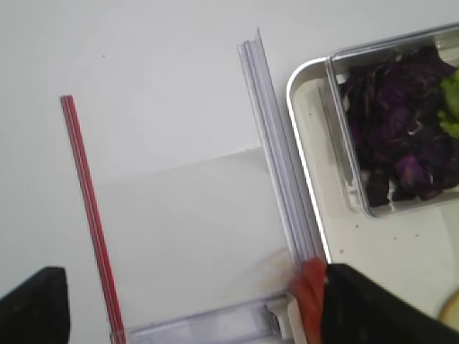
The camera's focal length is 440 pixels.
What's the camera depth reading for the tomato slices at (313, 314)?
about 316 mm
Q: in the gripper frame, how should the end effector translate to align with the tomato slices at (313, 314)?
right by 86 mm, down by 125 mm
